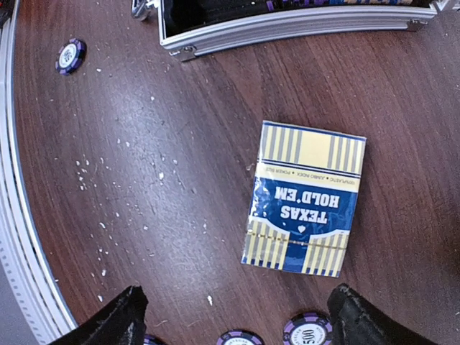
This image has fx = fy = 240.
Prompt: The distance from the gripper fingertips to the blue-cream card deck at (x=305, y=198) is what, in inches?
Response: 2.9 inches

